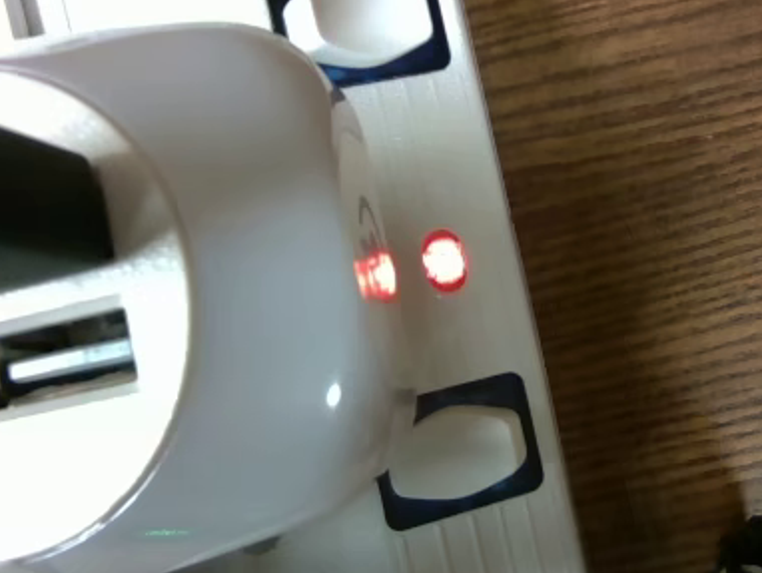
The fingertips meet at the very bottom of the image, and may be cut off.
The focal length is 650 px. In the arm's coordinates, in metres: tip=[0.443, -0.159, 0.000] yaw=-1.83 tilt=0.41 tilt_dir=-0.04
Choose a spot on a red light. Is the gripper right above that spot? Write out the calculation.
Red light: pixel (445, 260)
Going straight down, the gripper lands at: (425, 547)
Offset right in the image ≈ 0.004 m
Offset up in the image ≈ 0.041 m
Image right, in the arm's axes = (cos(yaw), sin(yaw)) = (cos(-1.83), sin(-1.83)) = (-0.256, -0.967)
Image up, in the arm's axes = (-sin(yaw), cos(yaw)) = (0.967, -0.256)
Move = offset right × image right + offset up × image up = 0.004 × (-0.256, -0.967) + 0.041 × (0.967, -0.256) = (0.039, -0.014) m
New position = tip + move = (0.443, -0.159) + (0.039, -0.014) = (0.482, -0.173) m
Distance to move = √(0.039² + (-0.014)²) = 0.041 m
Lined up (within 0.02 m)? 0.041 ≥ 0.02, so no
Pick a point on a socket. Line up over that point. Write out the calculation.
Socket: pixel (473, 174)
Going straight down, the gripper lands at: (425, 547)
Offset right in the image ≈ 0.007 m
Offset up in the image ≈ 0.052 m
Image right, in the arm's axes = (cos(yaw), sin(yaw)) = (cos(-1.83), sin(-1.83)) = (-0.256, -0.967)
Image up, in the arm's axes = (-sin(yaw), cos(yaw)) = (0.967, -0.256)
Move = offset right × image right + offset up × image up = 0.007 × (-0.256, -0.967) + 0.052 × (0.967, -0.256) = (0.048, -0.020) m
New position = tip + move = (0.443, -0.159) + (0.048, -0.020) = (0.491, -0.179) m
Distance to move = √(0.048² + (-0.020)²) = 0.052 m
Lined up before moving (within 0.02 m)? 0.052 ≥ 0.02, so no
